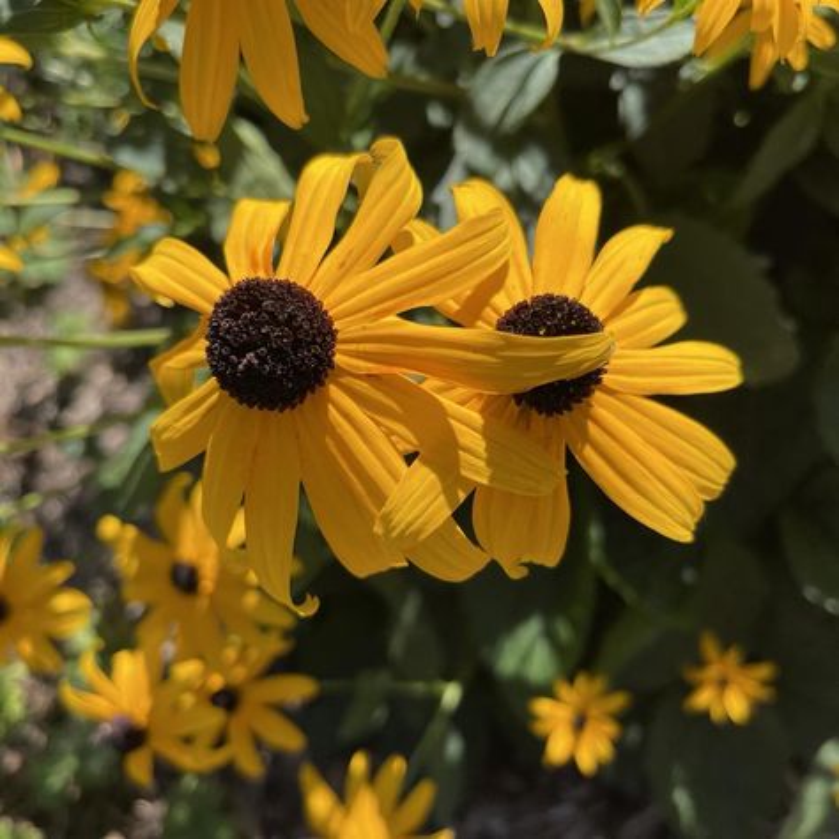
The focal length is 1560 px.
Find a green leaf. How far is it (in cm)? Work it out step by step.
Location: (726, 298)
Edge pixels: (664, 218), (788, 374)
Apparent span = √((788 − 664)² + (374 − 218)²) = 199 px
True span ≈ 3.5 cm
Distance from the camera = focal length × true span ÷ apparent span = 1560 × 3.5 ÷ 199 = 27.4 cm
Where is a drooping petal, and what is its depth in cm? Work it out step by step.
Location: (275, 508)
Edge pixels: (273, 413), (277, 599)
Apparent span = √((277 − 273)² + (599 − 413)²) = 186 px
True span ≈ 2.4 cm
Distance from the camera = focal length × true span ÷ apparent span = 1560 × 2.4 ÷ 186 = 20.1 cm
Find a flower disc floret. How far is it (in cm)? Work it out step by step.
Location: (269, 344)
Edge pixels: (239, 282), (300, 404)
Apparent span = √((300 − 239)² + (404 − 282)²) = 136 px
True span ≈ 1.7 cm
Distance from the camera = focal length × true span ÷ apparent span = 1560 × 1.7 ÷ 136 = 19.5 cm
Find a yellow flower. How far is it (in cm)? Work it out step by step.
Location: (340, 370)
Edge pixels: (308, 165), (376, 572)
Apparent span = √((376 − 308)² + (572 − 165)²) = 413 px
True span ≈ 5.3 cm
Distance from the camera = focal length × true span ÷ apparent span = 1560 × 5.3 ÷ 413 = 20.0 cm
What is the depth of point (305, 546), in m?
0.273
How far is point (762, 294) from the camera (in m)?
0.271
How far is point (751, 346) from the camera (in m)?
0.270
